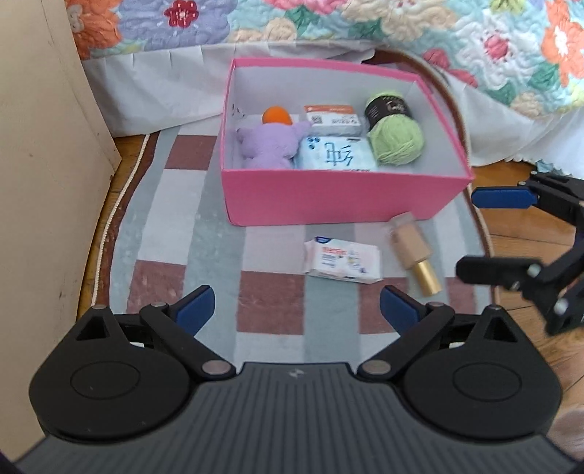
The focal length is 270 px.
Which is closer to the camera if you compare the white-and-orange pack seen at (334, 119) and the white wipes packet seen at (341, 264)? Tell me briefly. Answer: The white wipes packet, it seems.
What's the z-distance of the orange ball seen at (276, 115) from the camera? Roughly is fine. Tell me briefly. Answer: Depth: 36 centimetres.
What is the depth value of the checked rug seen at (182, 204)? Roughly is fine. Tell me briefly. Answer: Somewhere near 32 centimetres.
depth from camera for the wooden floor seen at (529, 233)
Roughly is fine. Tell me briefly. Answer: The wooden floor seen at (529, 233) sits about 41 centimetres away.
